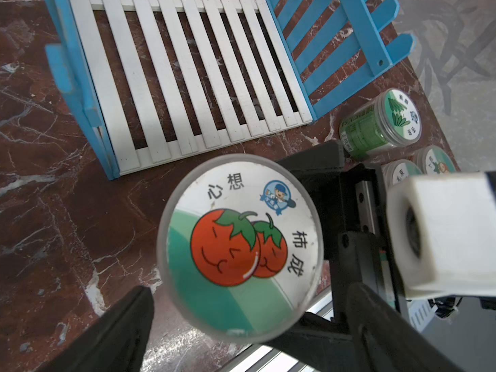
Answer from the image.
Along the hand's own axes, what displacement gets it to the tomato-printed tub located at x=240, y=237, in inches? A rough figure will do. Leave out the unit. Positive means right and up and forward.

+0, +0, +1

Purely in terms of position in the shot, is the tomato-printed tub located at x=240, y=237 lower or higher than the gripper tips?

higher

